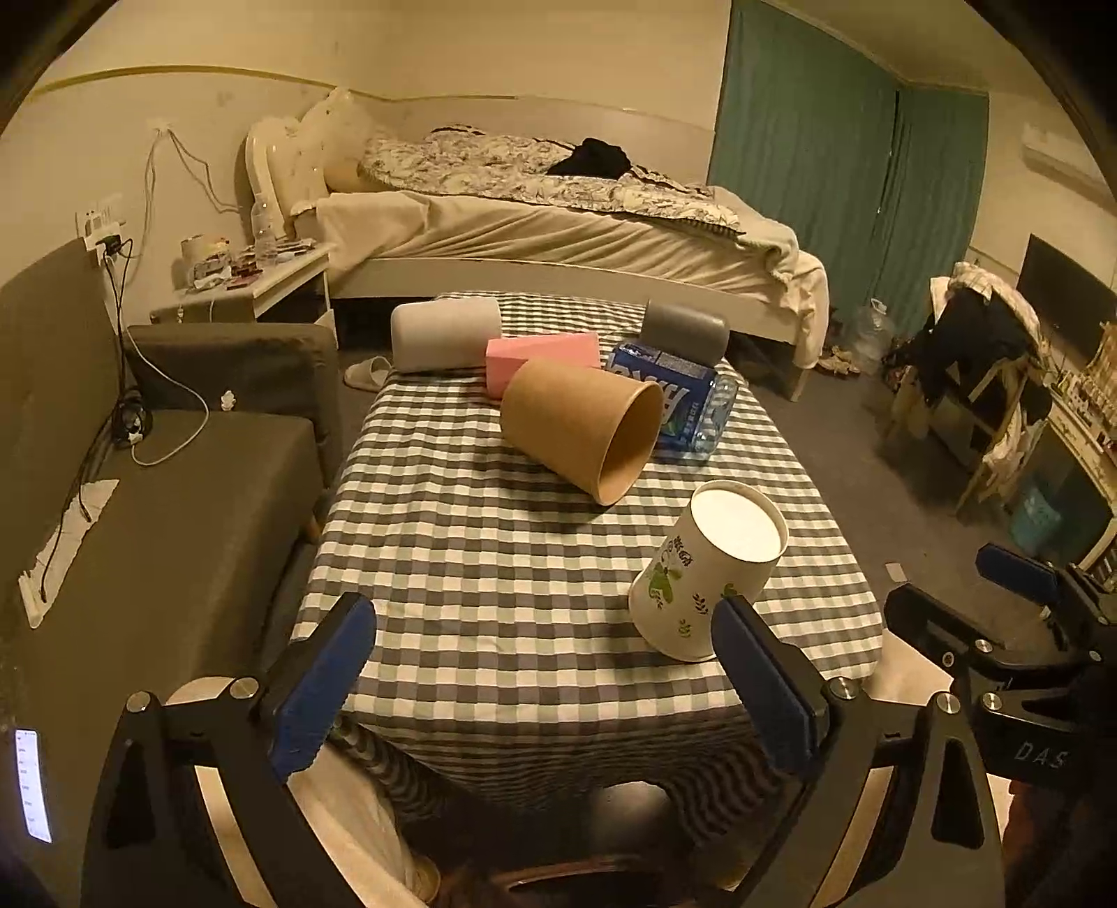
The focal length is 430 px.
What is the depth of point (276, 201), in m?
1.013
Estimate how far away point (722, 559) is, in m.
0.171
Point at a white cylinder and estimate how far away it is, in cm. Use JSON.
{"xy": [452, 332], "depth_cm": 36.9}
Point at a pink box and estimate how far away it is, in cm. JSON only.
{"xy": [506, 354], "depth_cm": 34.9}
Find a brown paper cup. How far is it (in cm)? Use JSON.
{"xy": [587, 424], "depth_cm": 25.2}
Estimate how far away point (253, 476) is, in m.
0.555
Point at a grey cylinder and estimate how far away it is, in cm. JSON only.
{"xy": [696, 335], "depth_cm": 44.6}
